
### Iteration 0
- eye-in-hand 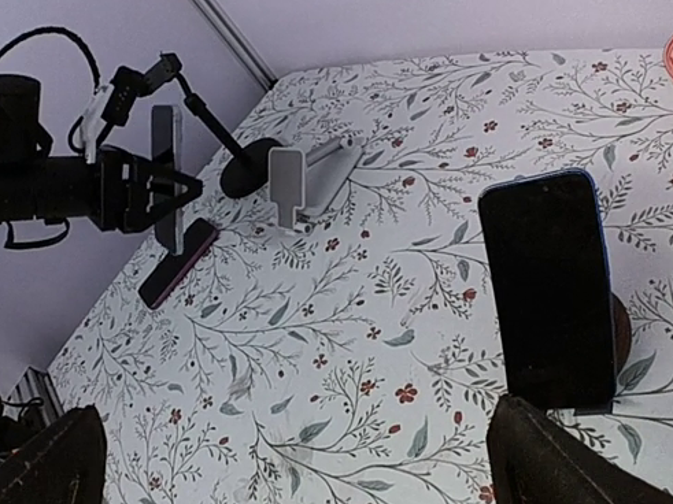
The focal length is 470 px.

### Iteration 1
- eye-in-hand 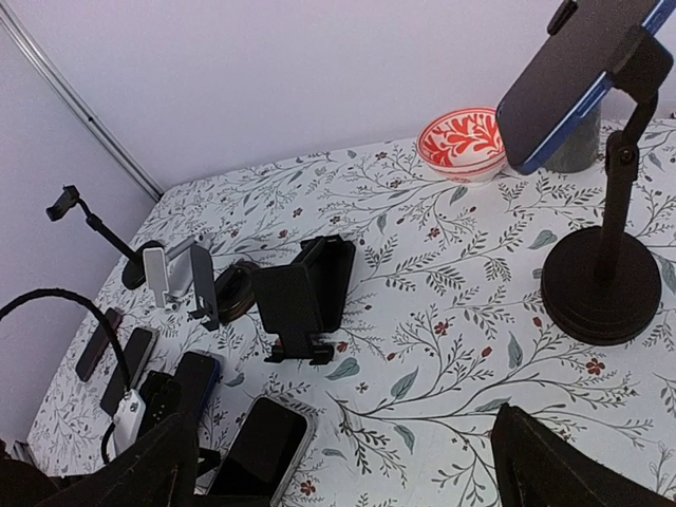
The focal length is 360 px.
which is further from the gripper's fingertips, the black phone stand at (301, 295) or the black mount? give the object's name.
the black mount
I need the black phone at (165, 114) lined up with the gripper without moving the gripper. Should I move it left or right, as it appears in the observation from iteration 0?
right
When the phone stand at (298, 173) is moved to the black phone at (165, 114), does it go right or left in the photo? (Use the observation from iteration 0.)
left
